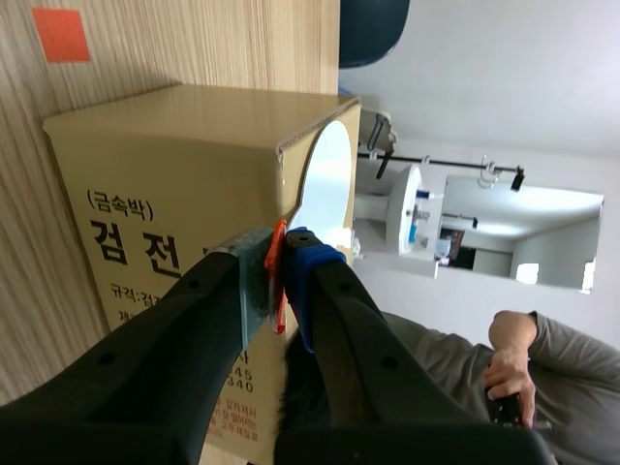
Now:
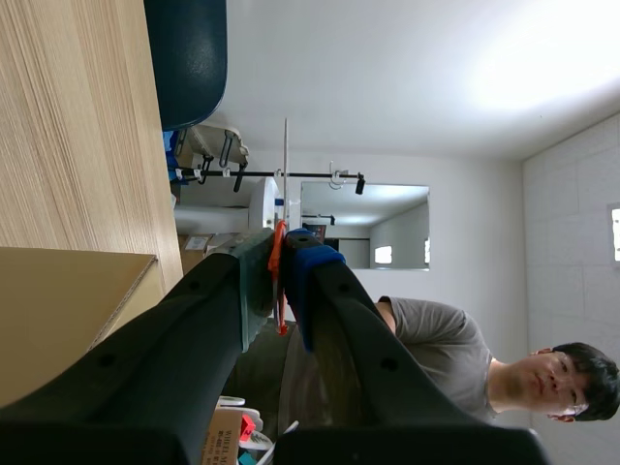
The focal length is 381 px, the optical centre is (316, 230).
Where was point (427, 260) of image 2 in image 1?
[589, 284]
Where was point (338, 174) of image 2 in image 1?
[493, 167]
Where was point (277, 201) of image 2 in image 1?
[419, 193]
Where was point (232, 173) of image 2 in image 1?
[378, 157]
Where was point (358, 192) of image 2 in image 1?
[515, 188]
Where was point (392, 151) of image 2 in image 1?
[561, 152]
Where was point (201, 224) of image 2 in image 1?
hidden
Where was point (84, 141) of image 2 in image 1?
[280, 43]
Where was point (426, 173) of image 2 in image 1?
[602, 182]
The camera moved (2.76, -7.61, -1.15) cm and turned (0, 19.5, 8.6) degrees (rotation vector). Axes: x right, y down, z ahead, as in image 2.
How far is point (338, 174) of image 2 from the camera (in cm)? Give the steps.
Match in image 1: (493, 167)
Lens distortion: small
Corrected for the turn = (493, 167) rotated by (0, -19.5, -8.6) degrees = (342, 158)
Disparity in y = 158 - 174 = -16 px
Pixels from centre = 158 - 230 = -72 px
Depth = (focal length * move down - pixels from centre * move ahead) / disparity = (381 * (-7.61) - (-72) * (-1.15)) / (-16) = (-2899.41 - 82.8) / (-16) = -2982.21 / (-16) = 186.4 cm
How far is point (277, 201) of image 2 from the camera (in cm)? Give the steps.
Match in image 1: (419, 193)
Lens distortion: small
Corrected for the turn = (419, 193) rotated by (0, -19.5, -8.6) degrees = (281, 189)
Disparity in y = 189 - 201 = -12 px
Pixels from centre = 189 - 230 = -41 px
Depth = (focal length * move down - pixels from centre * move ahead) / disparity = (381 * (-7.61) - (-41) * (-1.15)) / (-12) = (-2899.41 - 47.15) / (-12) = -2946.56 / (-12) = 245.5 cm
